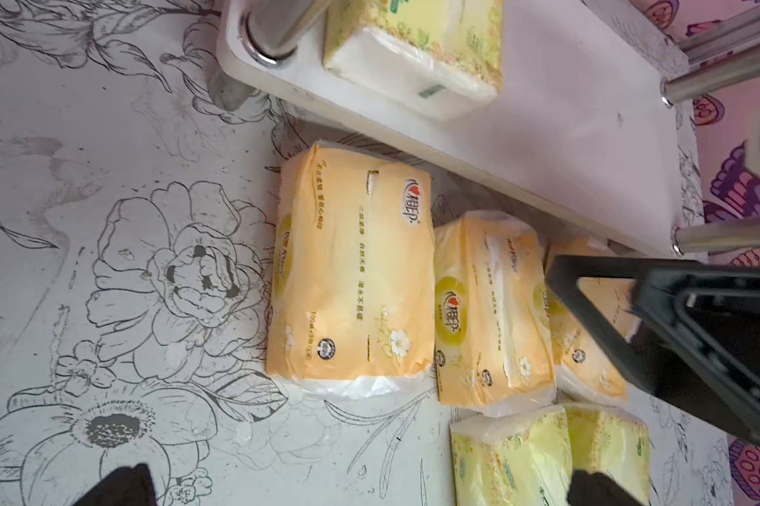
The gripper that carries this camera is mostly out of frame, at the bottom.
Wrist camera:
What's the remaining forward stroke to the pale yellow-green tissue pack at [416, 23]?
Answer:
0.18 m
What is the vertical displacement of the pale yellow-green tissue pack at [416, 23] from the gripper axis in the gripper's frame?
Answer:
Up by 0.08 m
